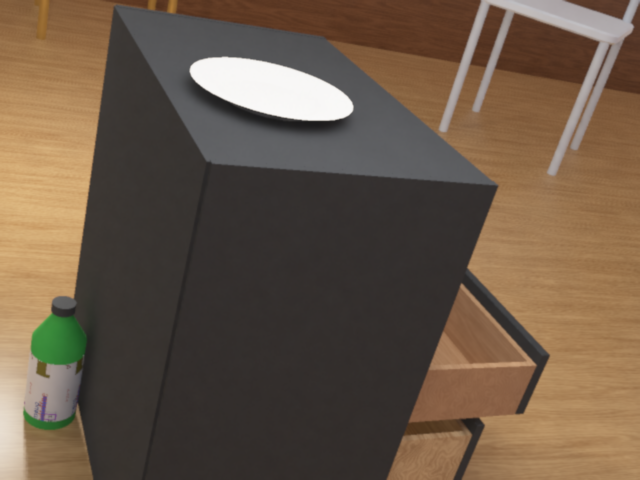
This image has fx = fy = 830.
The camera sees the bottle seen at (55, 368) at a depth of 41.9 in.
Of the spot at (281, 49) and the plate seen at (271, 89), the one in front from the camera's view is the plate seen at (271, 89).
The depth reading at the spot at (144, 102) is 34.5 in.
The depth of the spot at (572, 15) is 100.8 in.
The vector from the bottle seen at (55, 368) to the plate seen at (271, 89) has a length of 18.6 in.
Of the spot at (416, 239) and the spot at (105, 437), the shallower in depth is the spot at (416, 239).
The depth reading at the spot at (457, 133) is 108.8 in.
